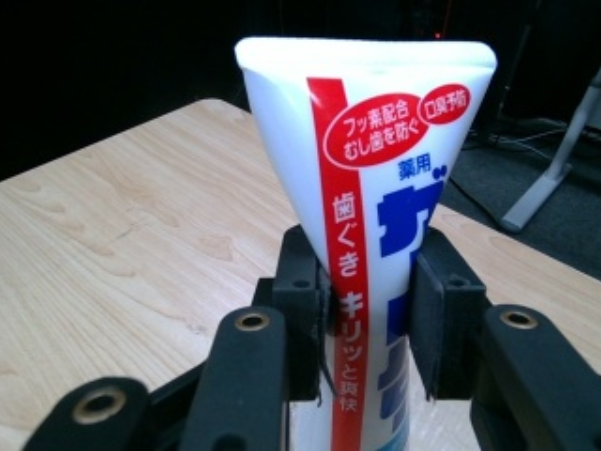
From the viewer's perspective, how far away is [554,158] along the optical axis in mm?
1439

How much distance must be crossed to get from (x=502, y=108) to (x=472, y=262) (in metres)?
1.68

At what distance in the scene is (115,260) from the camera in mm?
341

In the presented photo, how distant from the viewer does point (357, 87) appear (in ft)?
0.22

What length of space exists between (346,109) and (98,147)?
458 millimetres

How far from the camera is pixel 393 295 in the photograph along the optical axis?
8.4 cm

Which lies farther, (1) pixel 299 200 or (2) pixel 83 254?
(2) pixel 83 254

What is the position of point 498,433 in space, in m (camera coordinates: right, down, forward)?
(0.032, 0.034, 0.064)

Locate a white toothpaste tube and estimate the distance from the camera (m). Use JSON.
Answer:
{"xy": [370, 188], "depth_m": 0.074}

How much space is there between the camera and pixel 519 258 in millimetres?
339

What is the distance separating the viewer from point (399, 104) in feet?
0.23

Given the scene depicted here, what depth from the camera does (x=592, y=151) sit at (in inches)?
64.63

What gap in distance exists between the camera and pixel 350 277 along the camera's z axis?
0.266 ft

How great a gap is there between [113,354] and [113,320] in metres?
0.03

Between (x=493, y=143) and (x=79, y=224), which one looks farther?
(x=493, y=143)

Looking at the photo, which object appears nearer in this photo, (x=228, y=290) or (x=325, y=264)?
(x=325, y=264)

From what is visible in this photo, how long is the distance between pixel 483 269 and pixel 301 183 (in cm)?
30.0

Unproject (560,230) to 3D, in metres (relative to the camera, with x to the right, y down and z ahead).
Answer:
(0.870, 0.016, 1.305)
